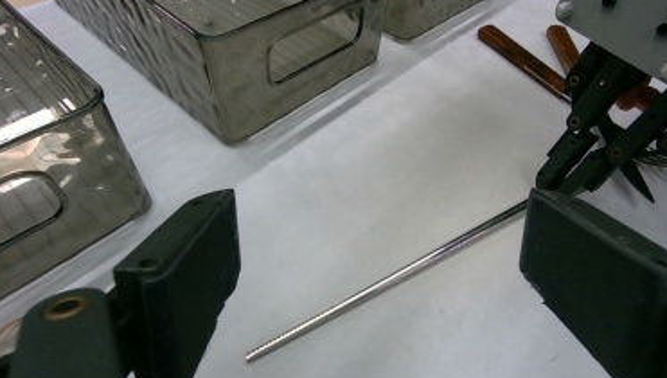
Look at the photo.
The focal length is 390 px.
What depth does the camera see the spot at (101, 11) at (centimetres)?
27.4 cm.
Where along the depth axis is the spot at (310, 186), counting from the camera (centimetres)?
23.3 cm.
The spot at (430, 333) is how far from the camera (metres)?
0.182 m.
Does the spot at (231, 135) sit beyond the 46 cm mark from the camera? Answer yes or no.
No.
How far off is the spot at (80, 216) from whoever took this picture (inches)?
7.2 in.
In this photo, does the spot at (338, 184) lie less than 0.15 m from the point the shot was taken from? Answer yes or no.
No.
